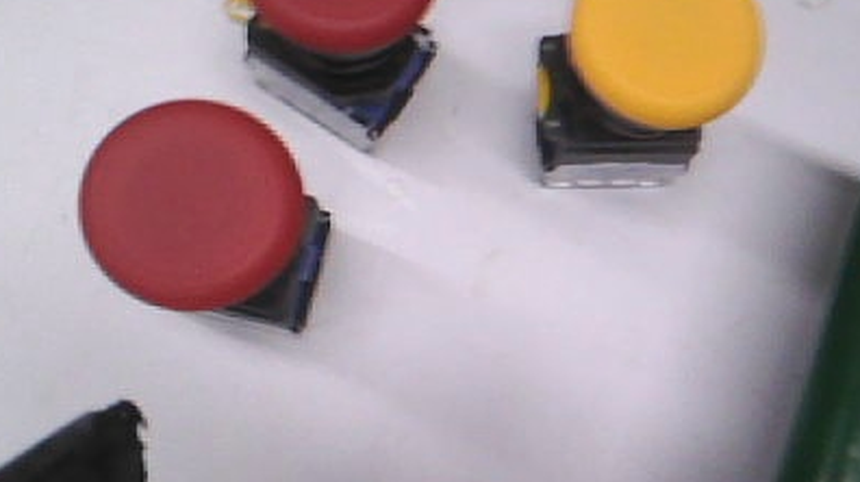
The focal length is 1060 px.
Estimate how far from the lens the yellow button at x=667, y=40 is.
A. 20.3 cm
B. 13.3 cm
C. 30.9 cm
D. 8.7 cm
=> A
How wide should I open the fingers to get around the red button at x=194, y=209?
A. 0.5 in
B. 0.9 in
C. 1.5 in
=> C
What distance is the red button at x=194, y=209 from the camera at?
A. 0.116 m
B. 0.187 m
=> B
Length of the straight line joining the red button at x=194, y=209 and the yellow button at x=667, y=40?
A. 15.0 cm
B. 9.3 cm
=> B
